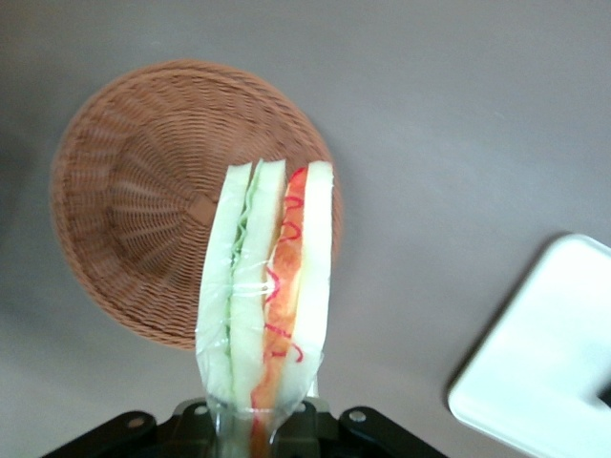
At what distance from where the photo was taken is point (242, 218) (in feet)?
0.445

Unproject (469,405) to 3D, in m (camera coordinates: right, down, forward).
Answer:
(0.202, 0.215, 0.461)

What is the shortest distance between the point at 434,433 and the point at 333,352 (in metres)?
0.175

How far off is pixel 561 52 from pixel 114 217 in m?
0.506

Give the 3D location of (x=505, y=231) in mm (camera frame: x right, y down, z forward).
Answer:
(223, -3, 415)

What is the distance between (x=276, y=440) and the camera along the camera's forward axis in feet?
0.300

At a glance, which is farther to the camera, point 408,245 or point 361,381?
point 361,381

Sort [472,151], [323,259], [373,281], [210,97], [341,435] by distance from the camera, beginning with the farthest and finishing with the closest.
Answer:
1. [373,281]
2. [472,151]
3. [210,97]
4. [323,259]
5. [341,435]

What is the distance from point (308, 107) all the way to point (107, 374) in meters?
0.417

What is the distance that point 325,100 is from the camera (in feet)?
1.287

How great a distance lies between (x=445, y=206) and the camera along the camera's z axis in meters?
0.412

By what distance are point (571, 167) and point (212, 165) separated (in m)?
0.389

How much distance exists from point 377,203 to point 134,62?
0.302 metres

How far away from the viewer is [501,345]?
44.3cm

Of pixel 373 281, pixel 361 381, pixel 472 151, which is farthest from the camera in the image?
pixel 361 381

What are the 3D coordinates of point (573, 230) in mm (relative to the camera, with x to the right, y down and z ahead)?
(297, -4, 412)

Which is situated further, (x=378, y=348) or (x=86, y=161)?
(x=378, y=348)

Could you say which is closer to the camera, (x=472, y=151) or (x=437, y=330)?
(x=472, y=151)

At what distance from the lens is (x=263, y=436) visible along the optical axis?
0.361 ft

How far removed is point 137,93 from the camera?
13.98 inches

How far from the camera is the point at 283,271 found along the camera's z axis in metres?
0.127

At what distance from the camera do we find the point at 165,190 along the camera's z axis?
1.334 feet

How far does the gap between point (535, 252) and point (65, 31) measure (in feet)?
1.853
